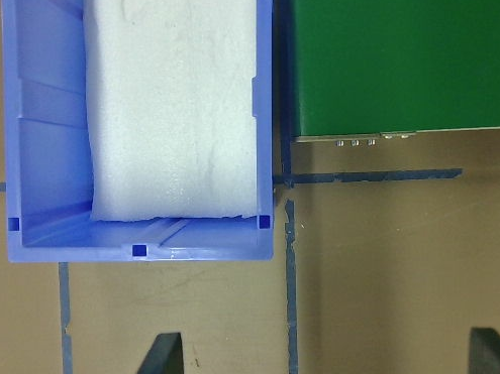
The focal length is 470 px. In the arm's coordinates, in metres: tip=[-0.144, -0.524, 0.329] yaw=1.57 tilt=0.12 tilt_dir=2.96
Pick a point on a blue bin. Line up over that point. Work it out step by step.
Blue bin: pixel (51, 227)
Where the gripper would land: (293, 230)
Gap right in the picture ≈ -0.206 m
Gap up in the picture ≈ 0.018 m
Picture right, in the arm's axes = (cos(yaw), sin(yaw)) = (cos(1.57), sin(1.57)) = (0.001, 1.000)
Picture up, in the arm's axes = (-sin(yaw), cos(yaw)) = (-1.000, 0.001)
Move = gap right * picture right + gap up * picture up = -0.206 * (0.001, 1.000) + 0.018 * (-1.000, 0.001) = (-0.018, -0.206) m
Target = tip + move = (-0.144, -0.524) + (-0.018, -0.206) = (-0.162, -0.730) m
Distance to move = sqrt((-0.018)^2 + (-0.206)^2) = 0.207 m
Already lined up (within 0.02 m)? 0.207 >= 0.02, so no
